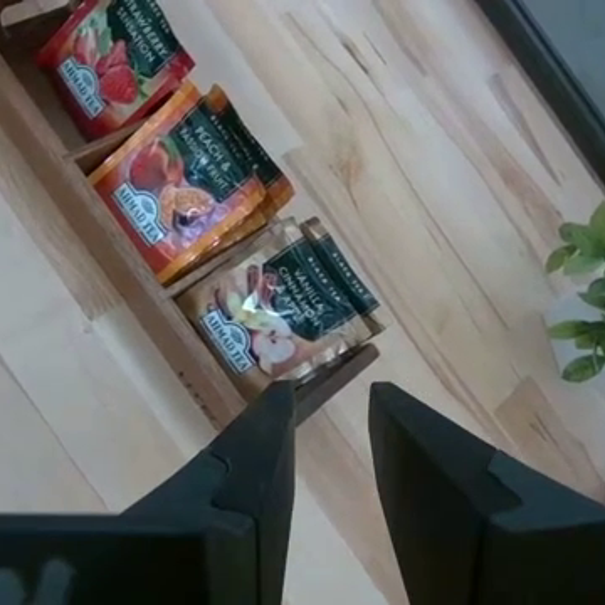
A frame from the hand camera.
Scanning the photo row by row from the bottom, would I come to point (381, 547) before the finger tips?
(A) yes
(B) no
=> (A)
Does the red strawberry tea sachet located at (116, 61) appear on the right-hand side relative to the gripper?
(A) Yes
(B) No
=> (B)
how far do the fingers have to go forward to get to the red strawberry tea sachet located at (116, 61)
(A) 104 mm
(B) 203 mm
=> (B)
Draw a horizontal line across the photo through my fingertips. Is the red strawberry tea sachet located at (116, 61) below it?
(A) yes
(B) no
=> (B)
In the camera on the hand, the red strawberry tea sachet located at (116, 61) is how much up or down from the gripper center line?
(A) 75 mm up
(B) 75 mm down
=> (A)
